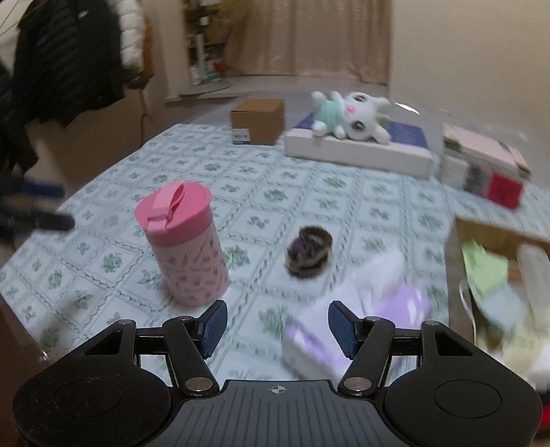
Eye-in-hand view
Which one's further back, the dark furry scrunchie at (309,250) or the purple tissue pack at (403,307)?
The dark furry scrunchie.
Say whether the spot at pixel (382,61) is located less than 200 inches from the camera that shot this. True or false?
True.
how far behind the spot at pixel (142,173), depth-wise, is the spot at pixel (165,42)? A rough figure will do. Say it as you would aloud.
Thirty-two inches.
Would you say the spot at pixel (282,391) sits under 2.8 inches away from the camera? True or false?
True.
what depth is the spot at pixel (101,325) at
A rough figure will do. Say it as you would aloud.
Twelve inches.
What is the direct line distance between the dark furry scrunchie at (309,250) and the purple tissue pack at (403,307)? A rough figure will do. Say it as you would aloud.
Six inches.
